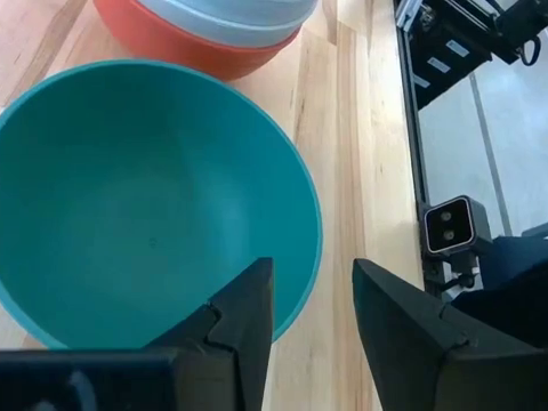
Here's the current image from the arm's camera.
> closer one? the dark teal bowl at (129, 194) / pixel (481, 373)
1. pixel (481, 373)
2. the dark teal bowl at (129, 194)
1. pixel (481, 373)
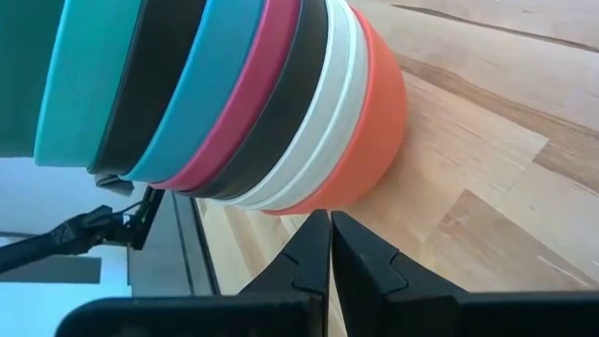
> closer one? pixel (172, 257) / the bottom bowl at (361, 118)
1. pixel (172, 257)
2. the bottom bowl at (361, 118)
2. the bottom bowl at (361, 118)
